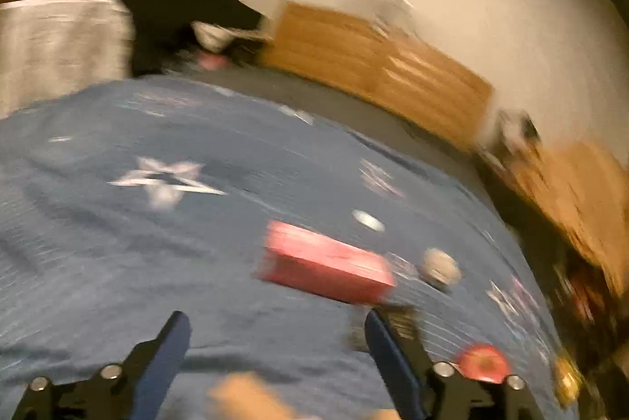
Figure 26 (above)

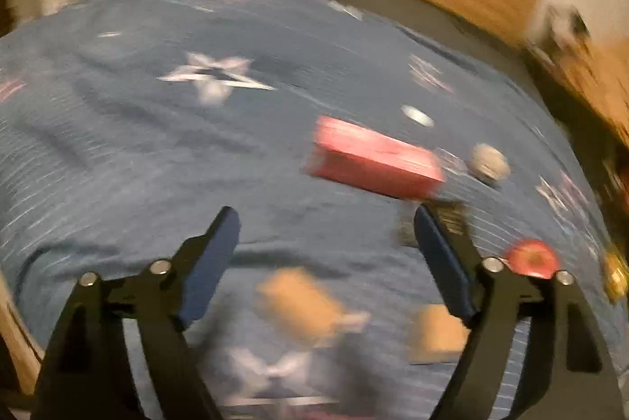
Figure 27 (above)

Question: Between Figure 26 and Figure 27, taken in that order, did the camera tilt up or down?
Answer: down

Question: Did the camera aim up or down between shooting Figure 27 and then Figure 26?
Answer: up

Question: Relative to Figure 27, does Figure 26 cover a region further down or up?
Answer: up

